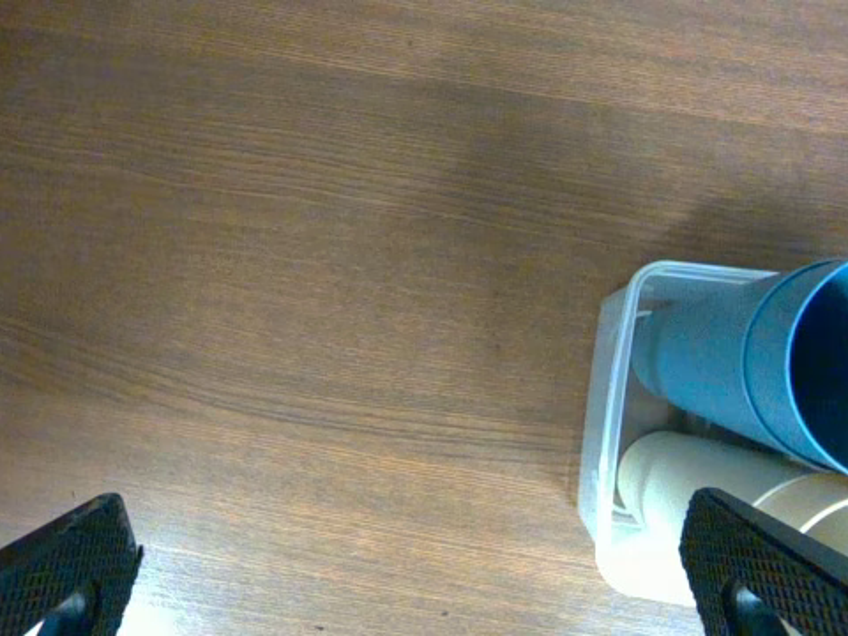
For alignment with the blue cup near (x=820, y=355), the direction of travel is right.
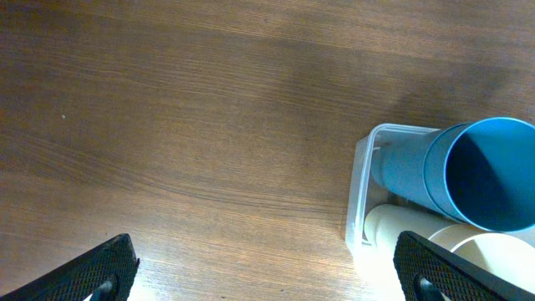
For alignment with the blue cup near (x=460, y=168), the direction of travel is right.
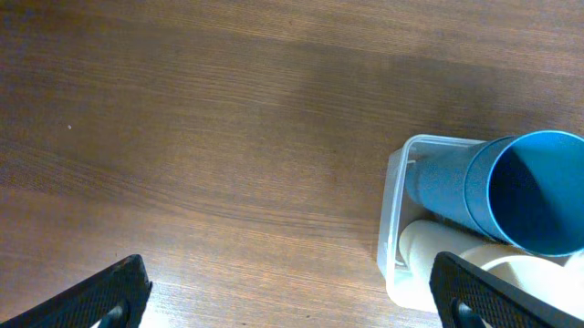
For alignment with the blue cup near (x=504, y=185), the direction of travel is right.
